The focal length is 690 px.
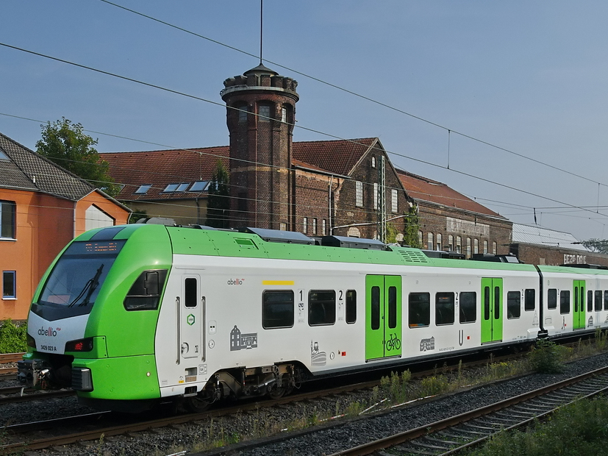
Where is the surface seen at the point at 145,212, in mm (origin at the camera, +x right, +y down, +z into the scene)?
(-9996, -943, 43858)

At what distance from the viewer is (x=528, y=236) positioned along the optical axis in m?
72.0

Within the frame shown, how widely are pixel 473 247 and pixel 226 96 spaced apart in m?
30.0

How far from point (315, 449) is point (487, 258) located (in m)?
12.7

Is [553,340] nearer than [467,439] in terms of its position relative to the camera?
No

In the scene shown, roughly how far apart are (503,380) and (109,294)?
10072 mm

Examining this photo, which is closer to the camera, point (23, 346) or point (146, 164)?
point (23, 346)

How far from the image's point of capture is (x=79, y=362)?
32.6 ft

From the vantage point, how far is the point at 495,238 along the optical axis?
65.2 meters

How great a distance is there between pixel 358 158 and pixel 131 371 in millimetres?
36910

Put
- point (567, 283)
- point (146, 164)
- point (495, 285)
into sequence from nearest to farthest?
point (495, 285)
point (567, 283)
point (146, 164)

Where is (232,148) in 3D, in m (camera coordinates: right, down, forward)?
(-4.14, -4.59, 40.39)

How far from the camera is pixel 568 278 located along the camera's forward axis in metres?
24.2

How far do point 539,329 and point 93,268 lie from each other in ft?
52.8

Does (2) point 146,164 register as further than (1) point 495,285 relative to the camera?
Yes

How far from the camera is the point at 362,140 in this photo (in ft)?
158

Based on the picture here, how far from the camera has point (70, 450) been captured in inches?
367

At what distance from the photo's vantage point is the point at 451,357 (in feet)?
61.0

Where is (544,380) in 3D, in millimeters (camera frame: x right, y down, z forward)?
(5826, 3694, 16423)

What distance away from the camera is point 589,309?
26.4m

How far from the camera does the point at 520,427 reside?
10932mm

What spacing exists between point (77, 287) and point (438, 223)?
47154 millimetres

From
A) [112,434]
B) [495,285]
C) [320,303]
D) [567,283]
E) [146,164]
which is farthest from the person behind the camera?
[146,164]
